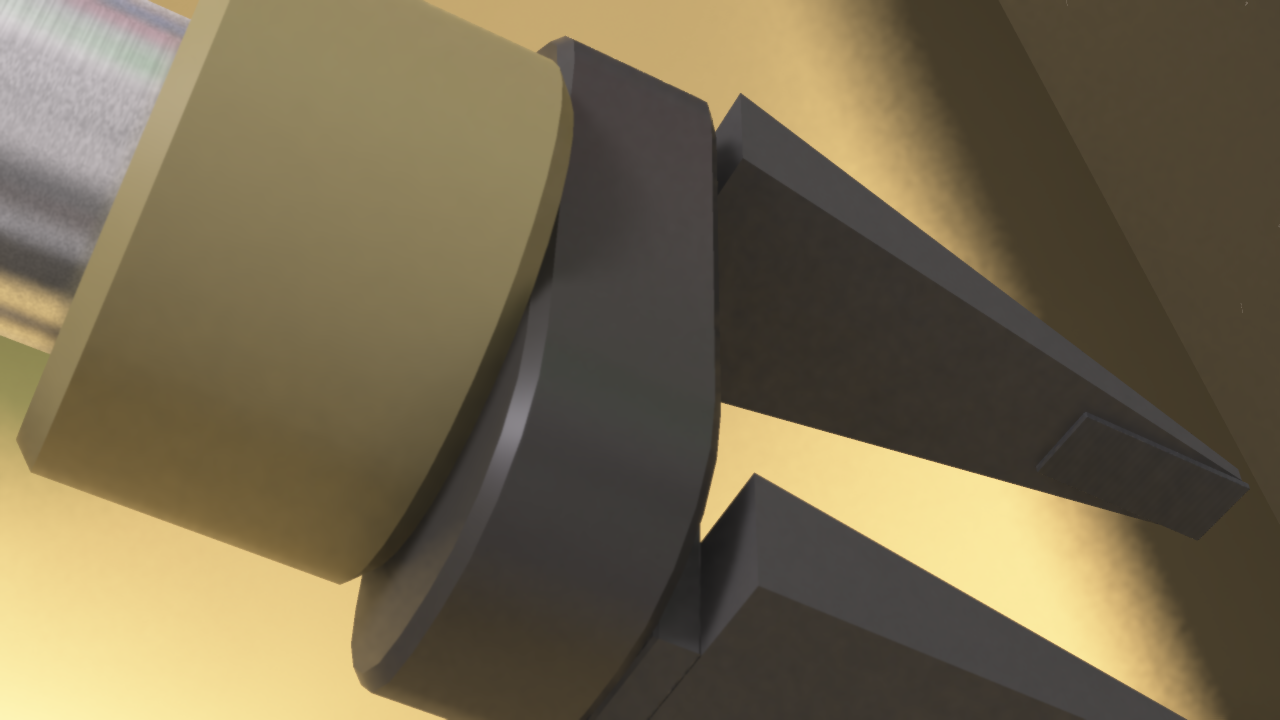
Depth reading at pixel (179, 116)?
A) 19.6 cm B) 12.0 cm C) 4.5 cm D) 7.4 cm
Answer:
A
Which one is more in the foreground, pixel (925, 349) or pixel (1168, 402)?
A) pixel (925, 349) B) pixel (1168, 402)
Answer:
A
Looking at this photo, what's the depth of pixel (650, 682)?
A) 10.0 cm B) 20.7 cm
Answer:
B
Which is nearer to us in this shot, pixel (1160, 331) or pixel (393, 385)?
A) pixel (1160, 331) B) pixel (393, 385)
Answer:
B
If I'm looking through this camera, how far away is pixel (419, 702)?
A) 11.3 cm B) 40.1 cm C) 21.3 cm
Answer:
C
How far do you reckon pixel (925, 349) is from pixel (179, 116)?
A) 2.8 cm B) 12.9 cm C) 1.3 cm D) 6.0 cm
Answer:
B
